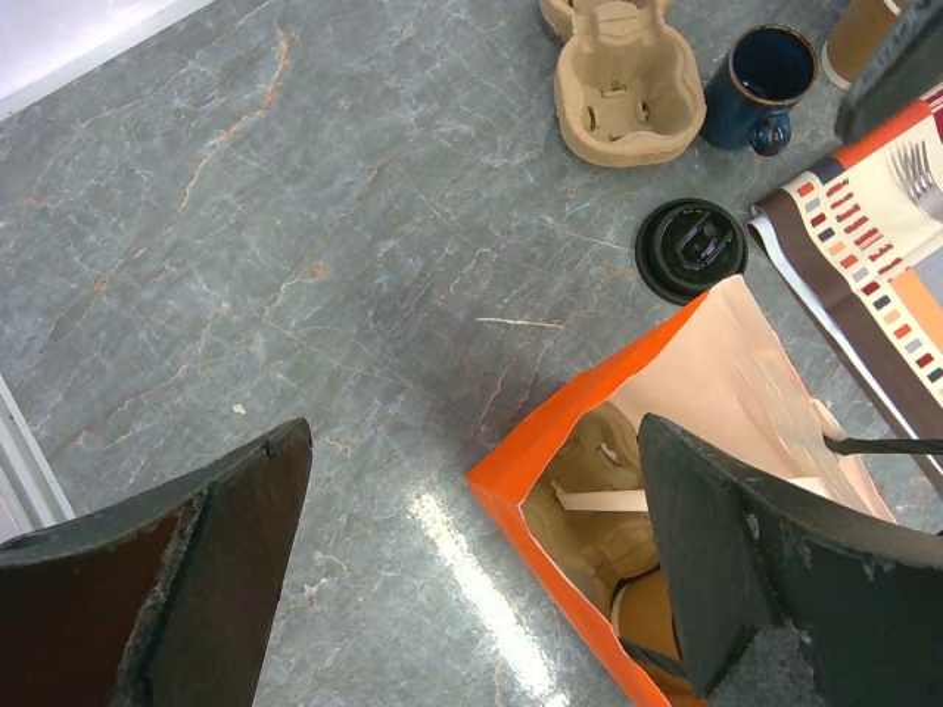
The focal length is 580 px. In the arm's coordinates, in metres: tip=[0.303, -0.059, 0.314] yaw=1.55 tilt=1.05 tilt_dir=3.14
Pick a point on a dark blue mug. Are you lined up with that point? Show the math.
Dark blue mug: pixel (768, 72)
Going straight down, the gripper lands at: (494, 446)
Error right in the picture ≈ 0.214 m
Error up in the picture ≈ 0.280 m
Picture right, in the arm's axes = (cos(yaw), sin(yaw)) = (cos(1.55), sin(1.55)) = (0.021, 1.000)
Picture up, in the arm's axes = (-sin(yaw), cos(yaw)) = (-1.000, 0.021)
Move = error right × picture right + error up × picture up = 0.214 × (0.021, 1.000) + 0.280 × (-1.000, 0.021) = (-0.276, 0.220) m
Target = tip + move = (0.303, -0.059) + (-0.276, 0.220) = (0.027, 0.161) m
Distance to move = √((-0.276)² + 0.220²) = 0.353 m
Lined up (within 0.02 m)? 0.353 ≥ 0.02, so no
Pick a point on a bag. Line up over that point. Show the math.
Bag: pixel (562, 489)
Going straight down, the gripper lands at: (494, 446)
Error right in the picture ≈ 0.052 m
Error up in the picture ≈ -0.033 m
Picture right, in the arm's axes = (cos(yaw), sin(yaw)) = (cos(1.55), sin(1.55)) = (0.021, 1.000)
Picture up, in the arm's axes = (-sin(yaw), cos(yaw)) = (-1.000, 0.021)
Move = error right × picture right + error up × picture up = 0.052 × (0.021, 1.000) + (-0.033) × (-1.000, 0.021) = (0.034, 0.051) m
Target = tip + move = (0.303, -0.059) + (0.034, 0.051) = (0.337, -0.008) m
Distance to move = √(0.034² + 0.051²) = 0.061 m
Lined up to begin with (within 0.02 m)? 0.061 ≥ 0.02, so no
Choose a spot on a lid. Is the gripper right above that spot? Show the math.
Lid: pixel (688, 243)
Going straight down, the gripper lands at: (494, 446)
Error right in the picture ≈ 0.156 m
Error up in the picture ≈ 0.156 m
Picture right, in the arm's axes = (cos(yaw), sin(yaw)) = (cos(1.55), sin(1.55)) = (0.021, 1.000)
Picture up, in the arm's axes = (-sin(yaw), cos(yaw)) = (-1.000, 0.021)
Move = error right × picture right + error up × picture up = 0.156 × (0.021, 1.000) + 0.156 × (-1.000, 0.021) = (-0.153, 0.159) m
Target = tip + move = (0.303, -0.059) + (-0.153, 0.159) = (0.150, 0.100) m
Distance to move = √((-0.153)² + 0.159²) = 0.221 m
Lined up (within 0.02 m)? 0.221 ≥ 0.02, so no
